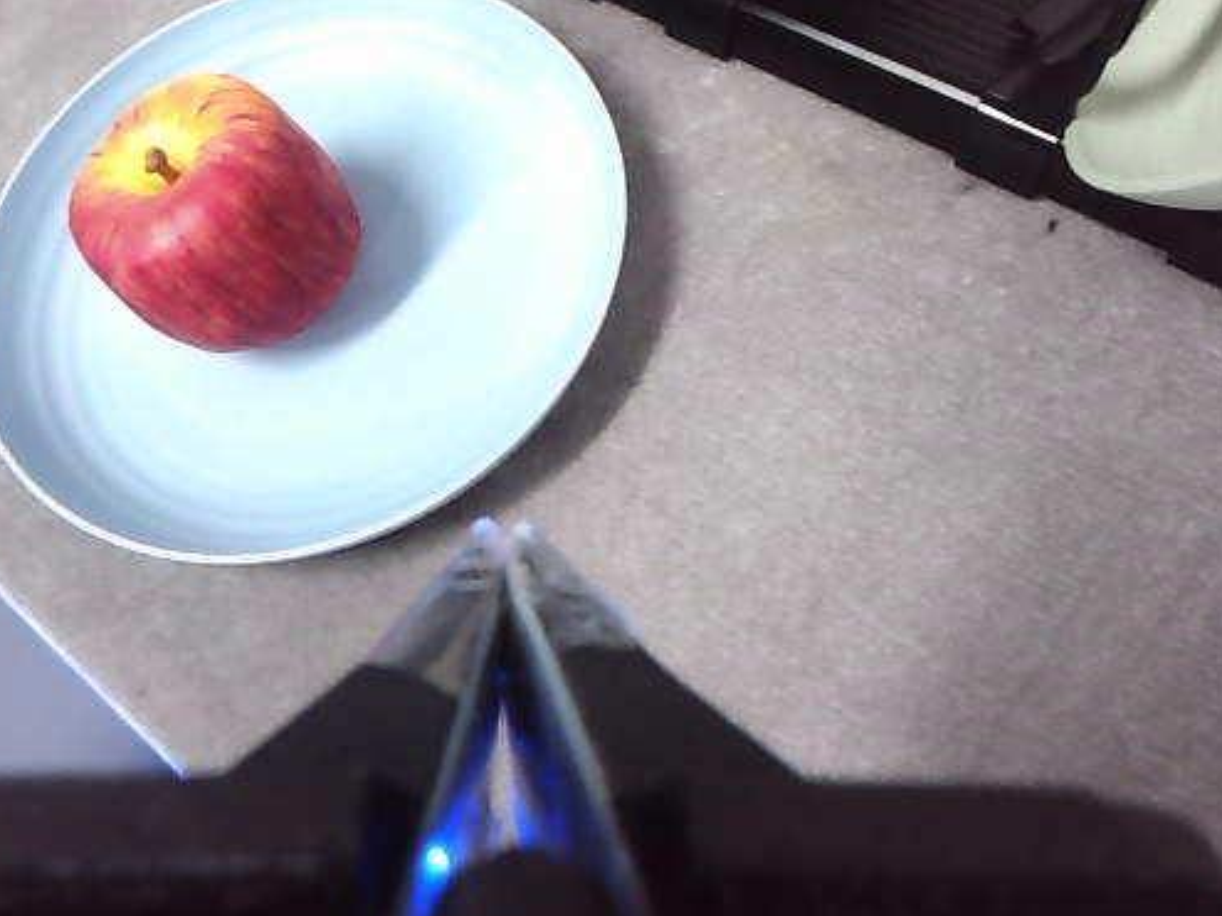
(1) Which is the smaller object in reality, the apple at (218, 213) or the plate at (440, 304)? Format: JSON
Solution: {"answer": "apple"}
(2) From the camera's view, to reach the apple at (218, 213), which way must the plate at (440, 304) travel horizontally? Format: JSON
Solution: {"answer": "left"}
